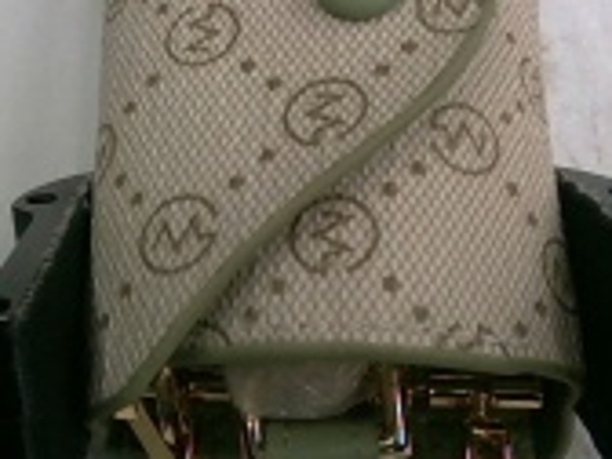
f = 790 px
(1) What distance separates the surface at (x=347, y=220) from the surface at (x=548, y=384)?
Solution: approx. 0.029 m
(2) Who's farther from the camera here, the surface at (x=1, y=446) or the surface at (x=610, y=41)?
Solution: the surface at (x=610, y=41)
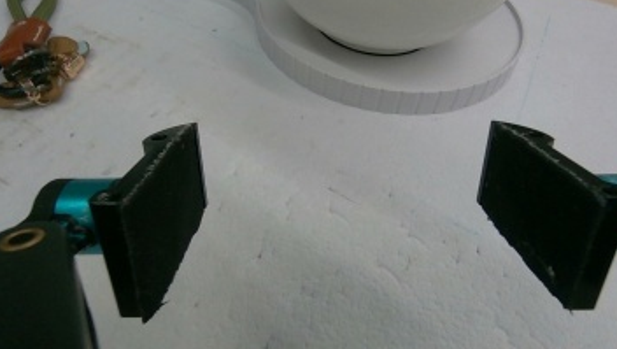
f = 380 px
(3) What distance separates the surface at (x=162, y=244) from the surface at (x=130, y=244)?
Solution: approx. 0.012 m
(4) Who's farther from the camera here, the surface at (x=418, y=332) or the surface at (x=130, y=244)?
Solution: the surface at (x=418, y=332)
